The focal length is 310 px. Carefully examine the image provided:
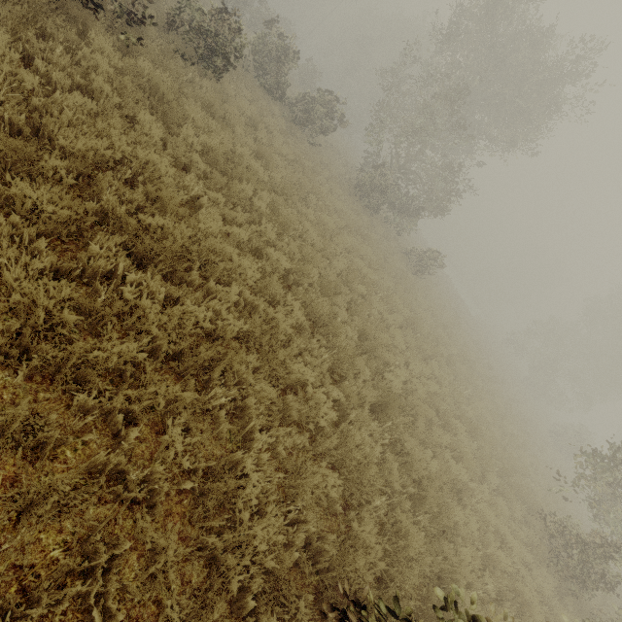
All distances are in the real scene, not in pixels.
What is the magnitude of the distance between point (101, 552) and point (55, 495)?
0.60 metres

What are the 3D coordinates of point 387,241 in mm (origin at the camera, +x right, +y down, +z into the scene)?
(4864, -4430, 19828)

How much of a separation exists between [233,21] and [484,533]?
16421 mm

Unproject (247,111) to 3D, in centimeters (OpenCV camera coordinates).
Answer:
(-245, -770, 1199)

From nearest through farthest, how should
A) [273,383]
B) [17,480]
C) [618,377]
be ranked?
[17,480]
[273,383]
[618,377]

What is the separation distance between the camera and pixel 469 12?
54.1 feet

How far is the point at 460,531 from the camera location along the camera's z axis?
21.3ft

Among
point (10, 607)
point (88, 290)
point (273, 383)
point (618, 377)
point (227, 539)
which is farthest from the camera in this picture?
point (618, 377)

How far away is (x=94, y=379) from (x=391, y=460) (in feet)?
15.9

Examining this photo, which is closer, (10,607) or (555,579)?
(10,607)

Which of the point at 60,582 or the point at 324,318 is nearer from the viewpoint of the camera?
the point at 60,582

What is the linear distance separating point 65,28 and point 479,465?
14369mm

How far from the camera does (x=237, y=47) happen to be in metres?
10.3

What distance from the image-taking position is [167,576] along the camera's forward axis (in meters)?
2.79

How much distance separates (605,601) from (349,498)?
14121mm

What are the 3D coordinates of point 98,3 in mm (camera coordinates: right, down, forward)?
(-4732, -6854, 6930)

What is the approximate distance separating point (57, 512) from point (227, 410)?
2085mm

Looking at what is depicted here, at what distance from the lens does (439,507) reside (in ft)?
19.1

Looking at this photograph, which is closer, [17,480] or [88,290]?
[17,480]

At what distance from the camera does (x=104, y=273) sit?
384 cm

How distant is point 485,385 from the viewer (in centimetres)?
1769

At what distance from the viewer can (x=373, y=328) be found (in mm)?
8961

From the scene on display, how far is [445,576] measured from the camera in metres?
5.43
